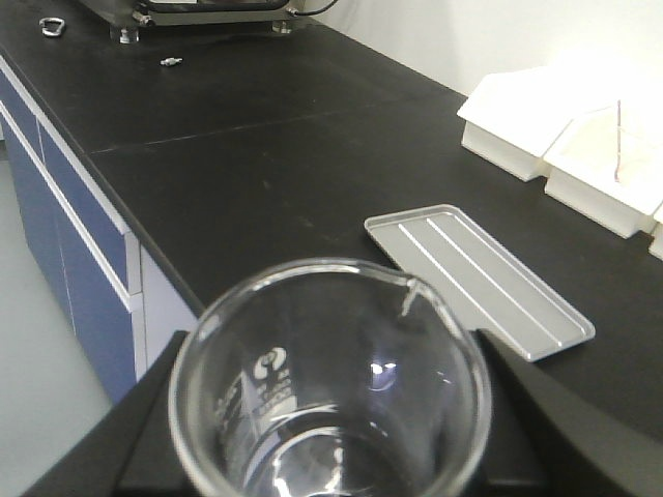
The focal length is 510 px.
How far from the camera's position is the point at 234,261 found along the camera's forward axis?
1.744 feet

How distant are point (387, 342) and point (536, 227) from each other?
626mm

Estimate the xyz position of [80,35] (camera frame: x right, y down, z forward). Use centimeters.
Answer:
(-48.4, -37.4, 100.4)

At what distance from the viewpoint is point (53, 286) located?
131.1 centimetres

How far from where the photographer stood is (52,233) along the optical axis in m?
1.11

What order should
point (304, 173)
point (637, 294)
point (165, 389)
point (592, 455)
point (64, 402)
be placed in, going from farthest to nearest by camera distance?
point (64, 402), point (304, 173), point (637, 294), point (165, 389), point (592, 455)

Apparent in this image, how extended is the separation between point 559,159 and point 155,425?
736 mm

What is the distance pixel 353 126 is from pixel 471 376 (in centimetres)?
79.2

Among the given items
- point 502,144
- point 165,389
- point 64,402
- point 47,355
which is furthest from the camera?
point 47,355

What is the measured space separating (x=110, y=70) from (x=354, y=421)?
916 mm

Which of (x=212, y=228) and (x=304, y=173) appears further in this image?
(x=304, y=173)

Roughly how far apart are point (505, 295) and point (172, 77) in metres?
0.68

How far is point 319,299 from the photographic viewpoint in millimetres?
105

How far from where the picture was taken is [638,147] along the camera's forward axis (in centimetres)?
78.3

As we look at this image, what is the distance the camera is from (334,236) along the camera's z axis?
1.940 ft

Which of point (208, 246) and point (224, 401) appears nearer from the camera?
point (224, 401)

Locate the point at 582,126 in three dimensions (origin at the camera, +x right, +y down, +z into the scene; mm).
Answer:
(352, -145, 733)

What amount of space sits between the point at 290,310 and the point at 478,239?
554 mm

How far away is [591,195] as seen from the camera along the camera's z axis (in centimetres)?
71.3

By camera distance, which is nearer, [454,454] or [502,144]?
[454,454]

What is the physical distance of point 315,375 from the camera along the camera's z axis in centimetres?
11.5

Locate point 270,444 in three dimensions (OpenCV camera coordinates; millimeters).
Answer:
(-13, 47, 112)

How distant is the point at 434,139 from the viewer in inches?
34.36
